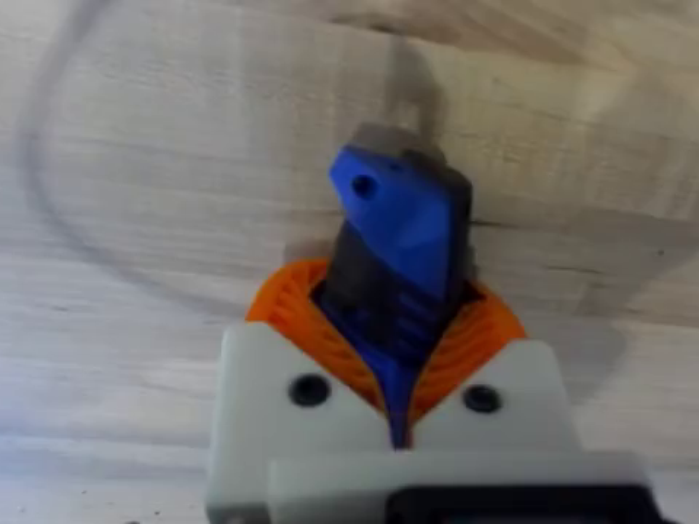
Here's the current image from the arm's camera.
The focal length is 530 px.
The depth of point <111, 502> is 0.26 m.
The additional distance from the camera to point <160, 245>, beyond point <478, 47>, is 0.03 m.
Checking point <334, 26> against point <18, 307>, the one with less depth is point <334, 26>.
The real-world distance between point <334, 26> and point <18, 307> is approximately 0.15 m.
The direct distance between point <160, 245> and point <478, 47> works out to 0.12 m.
The Euclidean distance from point <111, 502> to point <152, 104> measures 0.19 m.
Along the camera's viewing axis, point <152, 104> is 0.17 m out.
The distance from the camera to point <417, 354> is 0.17 m.
